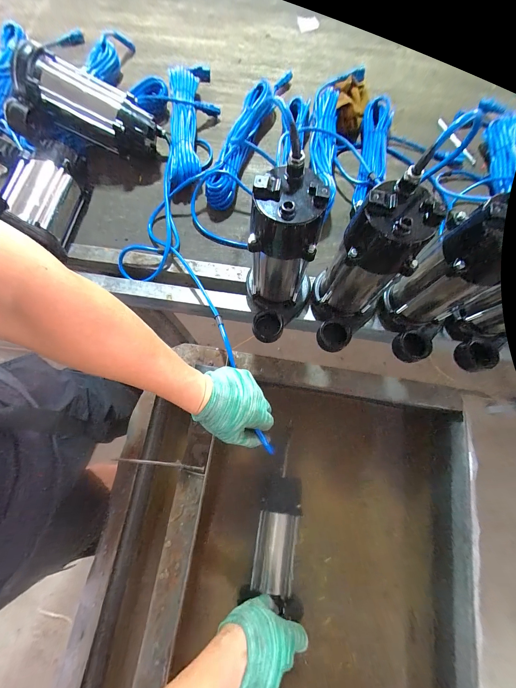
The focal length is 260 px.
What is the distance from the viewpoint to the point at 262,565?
0.498 meters

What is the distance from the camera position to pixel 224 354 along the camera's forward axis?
0.484 meters

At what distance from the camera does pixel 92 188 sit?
58.5 centimetres

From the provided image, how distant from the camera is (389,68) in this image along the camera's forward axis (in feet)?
2.285

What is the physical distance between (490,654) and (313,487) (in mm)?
1336

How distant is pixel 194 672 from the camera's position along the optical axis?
0.300m

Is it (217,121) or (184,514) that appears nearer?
(184,514)

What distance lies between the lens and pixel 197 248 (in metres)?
0.544

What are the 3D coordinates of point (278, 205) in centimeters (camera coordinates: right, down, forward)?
(2.3, -15.6, 29.1)

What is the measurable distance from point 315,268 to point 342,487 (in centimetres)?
49.0

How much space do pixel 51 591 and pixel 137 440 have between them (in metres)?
1.296

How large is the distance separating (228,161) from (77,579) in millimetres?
1697

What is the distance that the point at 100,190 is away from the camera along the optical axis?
1.910ft

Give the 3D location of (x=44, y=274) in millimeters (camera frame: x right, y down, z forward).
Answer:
(-166, -54, 200)

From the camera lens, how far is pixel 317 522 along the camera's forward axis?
56.8 cm

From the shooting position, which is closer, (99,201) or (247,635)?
(247,635)

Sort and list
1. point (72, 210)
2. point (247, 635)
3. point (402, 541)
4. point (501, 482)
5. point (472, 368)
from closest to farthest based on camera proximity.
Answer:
point (247, 635) → point (472, 368) → point (402, 541) → point (72, 210) → point (501, 482)

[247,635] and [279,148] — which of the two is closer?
[247,635]

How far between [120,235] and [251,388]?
44.6cm

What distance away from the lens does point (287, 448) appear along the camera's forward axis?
583 mm

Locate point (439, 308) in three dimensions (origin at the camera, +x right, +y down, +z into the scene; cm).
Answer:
(29.1, -5.8, 41.1)

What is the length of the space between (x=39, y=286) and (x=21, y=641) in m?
1.760

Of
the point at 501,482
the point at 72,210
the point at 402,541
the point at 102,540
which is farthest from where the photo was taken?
the point at 501,482
